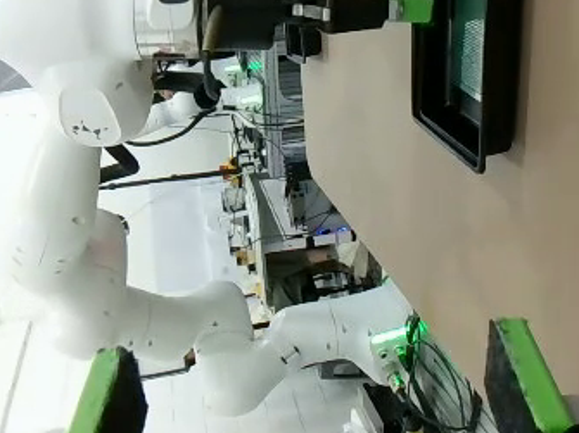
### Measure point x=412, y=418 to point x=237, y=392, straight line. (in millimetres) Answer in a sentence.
Between point x=412, y=418 and point x=237, y=392, the distance is 321 millimetres.

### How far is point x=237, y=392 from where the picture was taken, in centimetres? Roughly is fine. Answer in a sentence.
The depth of point x=237, y=392 is 105 centimetres.

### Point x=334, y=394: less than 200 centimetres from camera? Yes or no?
no

